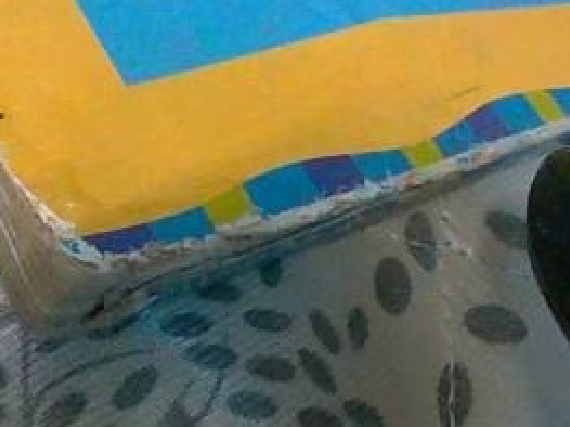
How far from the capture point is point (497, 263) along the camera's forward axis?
119mm

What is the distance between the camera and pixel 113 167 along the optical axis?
0.074 metres

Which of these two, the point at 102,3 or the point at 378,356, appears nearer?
the point at 102,3

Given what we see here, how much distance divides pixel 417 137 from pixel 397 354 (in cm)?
2.6

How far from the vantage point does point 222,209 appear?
0.080 m

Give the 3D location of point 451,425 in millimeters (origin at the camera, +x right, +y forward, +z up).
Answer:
(19, 108, -24)

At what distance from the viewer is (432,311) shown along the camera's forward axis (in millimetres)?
112

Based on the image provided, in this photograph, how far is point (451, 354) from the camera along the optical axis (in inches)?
4.41

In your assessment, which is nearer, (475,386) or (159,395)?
(159,395)

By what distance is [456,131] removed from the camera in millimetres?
106

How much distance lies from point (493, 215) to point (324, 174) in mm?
38

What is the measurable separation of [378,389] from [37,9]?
57 millimetres

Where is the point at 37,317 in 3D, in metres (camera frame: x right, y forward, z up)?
(-0.022, 0.077, -0.009)

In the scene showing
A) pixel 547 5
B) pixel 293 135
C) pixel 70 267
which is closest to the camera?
pixel 70 267

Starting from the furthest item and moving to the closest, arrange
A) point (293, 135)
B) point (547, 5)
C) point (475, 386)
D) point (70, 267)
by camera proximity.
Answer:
1. point (547, 5)
2. point (475, 386)
3. point (293, 135)
4. point (70, 267)

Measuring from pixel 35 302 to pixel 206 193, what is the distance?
1.8cm

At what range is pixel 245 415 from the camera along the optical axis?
0.095m

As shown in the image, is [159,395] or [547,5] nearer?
[159,395]

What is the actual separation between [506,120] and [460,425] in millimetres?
37

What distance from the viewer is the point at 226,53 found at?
8.8 cm

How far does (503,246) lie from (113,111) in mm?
63

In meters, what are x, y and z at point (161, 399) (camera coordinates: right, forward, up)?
(-0.013, 0.091, -0.019)

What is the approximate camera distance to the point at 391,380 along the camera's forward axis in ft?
0.349
